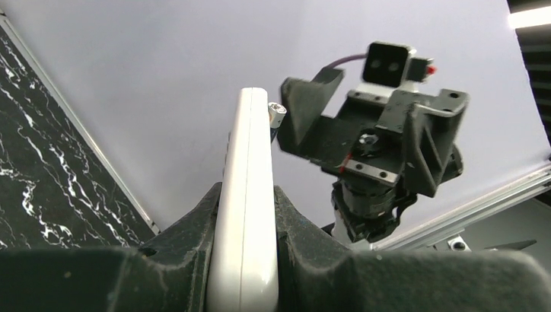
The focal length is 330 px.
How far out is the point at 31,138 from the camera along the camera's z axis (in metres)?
0.586

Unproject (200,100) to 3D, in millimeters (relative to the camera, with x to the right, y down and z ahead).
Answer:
(-182, -135, 782)

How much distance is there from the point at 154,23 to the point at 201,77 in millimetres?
160

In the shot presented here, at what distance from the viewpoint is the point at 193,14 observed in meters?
0.726

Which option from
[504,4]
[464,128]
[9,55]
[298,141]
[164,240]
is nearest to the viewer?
[164,240]

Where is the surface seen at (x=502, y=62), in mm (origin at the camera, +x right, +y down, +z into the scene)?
(503, -209, 754)

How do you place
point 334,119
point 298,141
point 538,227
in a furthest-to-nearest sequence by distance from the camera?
point 538,227 → point 334,119 → point 298,141

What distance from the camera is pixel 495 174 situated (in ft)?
2.759

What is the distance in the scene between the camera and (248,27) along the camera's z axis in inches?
28.89

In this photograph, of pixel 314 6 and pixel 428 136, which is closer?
pixel 428 136

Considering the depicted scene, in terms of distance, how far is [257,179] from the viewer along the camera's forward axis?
0.104 metres

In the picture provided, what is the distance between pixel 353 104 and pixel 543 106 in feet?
10.582

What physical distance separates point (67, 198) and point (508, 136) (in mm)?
978

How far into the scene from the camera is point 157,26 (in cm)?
73.4

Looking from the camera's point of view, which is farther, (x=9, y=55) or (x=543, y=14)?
(x=543, y=14)

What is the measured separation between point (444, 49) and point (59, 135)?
2.810 feet

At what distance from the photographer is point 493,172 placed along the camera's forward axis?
83.9 cm

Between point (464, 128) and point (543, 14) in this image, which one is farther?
point (543, 14)

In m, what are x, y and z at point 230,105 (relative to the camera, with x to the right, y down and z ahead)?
(-0.108, -0.122, 0.785)

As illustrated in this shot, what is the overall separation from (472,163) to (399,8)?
41.5 centimetres

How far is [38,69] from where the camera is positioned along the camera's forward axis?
701 mm

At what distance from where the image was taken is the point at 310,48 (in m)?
0.746

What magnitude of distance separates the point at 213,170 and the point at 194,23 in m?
0.354
